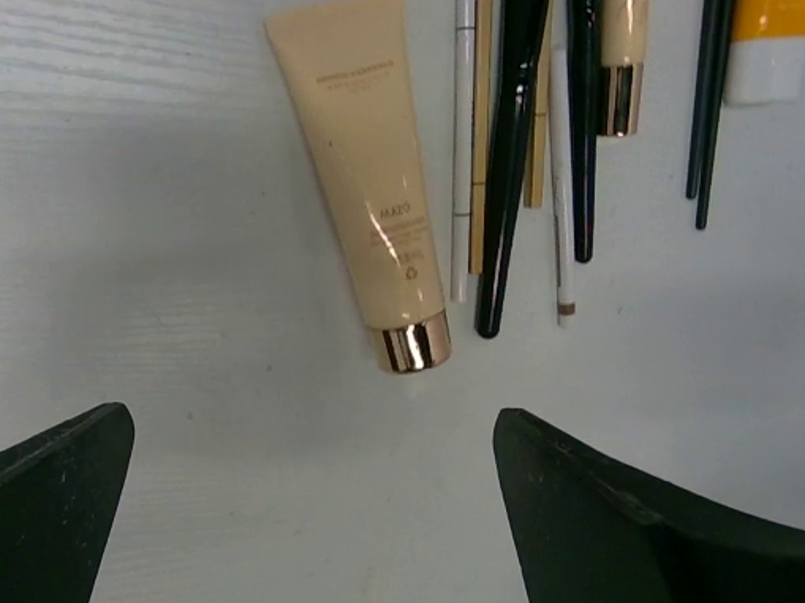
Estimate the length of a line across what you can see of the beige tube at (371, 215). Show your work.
Real span ≈ 14.3 cm
Endpoints: (332, 1), (401, 372)
Span in the image = √((401 − 332)² + (372 − 1)²) = 377 px
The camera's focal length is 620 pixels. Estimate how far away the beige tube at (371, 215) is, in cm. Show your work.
Depth = focal length × real span ÷ span in the image = 620 × 14.3 ÷ 377 = 23.5 cm
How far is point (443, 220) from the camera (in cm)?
27.0
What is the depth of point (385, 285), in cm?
24.0
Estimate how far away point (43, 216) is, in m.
0.221
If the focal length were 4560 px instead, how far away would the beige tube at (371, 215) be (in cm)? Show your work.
Depth = focal length × real span ÷ span in the image = 4560 × 14.3 ÷ 377 = 173.0 cm
